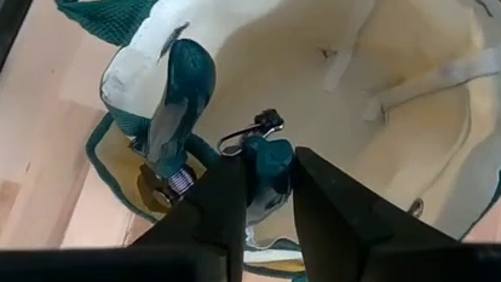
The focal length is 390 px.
To center the gripper on the bag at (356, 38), go left or right? -> right
What is the depth gap between the gripper fingertips and the bag, along the approach direction only in meters? -> 0.173
